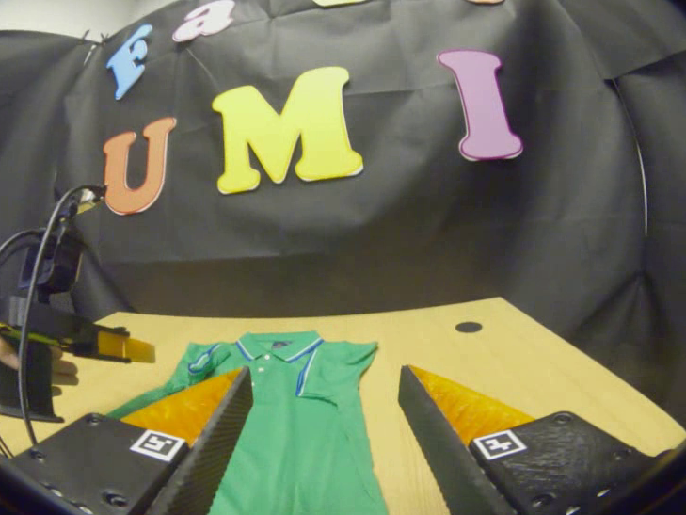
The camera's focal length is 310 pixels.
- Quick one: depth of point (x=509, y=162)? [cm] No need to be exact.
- ~55 centimeters
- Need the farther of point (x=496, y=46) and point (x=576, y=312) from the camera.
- Point (x=576, y=312)
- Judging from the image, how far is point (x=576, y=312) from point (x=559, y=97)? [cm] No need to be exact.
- ~60 centimeters
